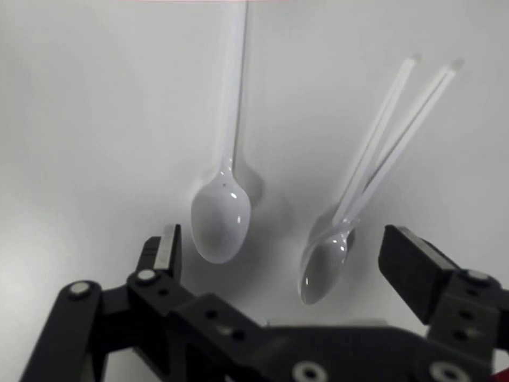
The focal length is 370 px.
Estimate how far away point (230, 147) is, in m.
0.21
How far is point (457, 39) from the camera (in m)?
0.19
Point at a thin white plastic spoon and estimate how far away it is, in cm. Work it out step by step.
Position in the image: (374, 145)
Edges: (341, 221), (411, 55)
Size in the image = √((411 - 341)² + (221 - 55)²) = 180 px
Actual size ≈ 10.3 cm
Distance from the camera = focal length · actual size / size in the image = 370 · 10.3 / 180 = 21.2 cm
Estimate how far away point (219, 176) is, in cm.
22.2
